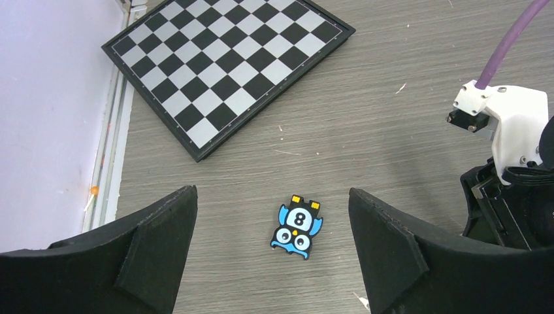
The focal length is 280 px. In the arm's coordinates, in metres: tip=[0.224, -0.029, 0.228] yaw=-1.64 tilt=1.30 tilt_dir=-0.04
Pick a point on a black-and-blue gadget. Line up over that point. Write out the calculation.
Black-and-blue gadget: at (297, 226)
Where the gripper would land: (296, 243)
Gap right in the picture ≈ 0.002 m
Gap up in the picture ≈ 0.020 m
Picture right, in the arm's axes = (cos(yaw), sin(yaw)) = (cos(-1.64), sin(-1.64)) = (-0.069, -0.998)
Picture up, in the arm's axes = (-sin(yaw), cos(yaw)) = (0.998, -0.069)
Move = gap right * picture right + gap up * picture up = 0.002 * (-0.069, -0.998) + 0.020 * (0.998, -0.069) = (0.020, -0.003) m
Target = tip + move = (0.224, -0.029) + (0.020, -0.003) = (0.244, -0.032) m
Length of the move = sqrt(0.020^2 + (-0.003)^2) = 0.02022 m
Lined up before moving (within 0.02 m)? 0.02022 >= 0.02, so no
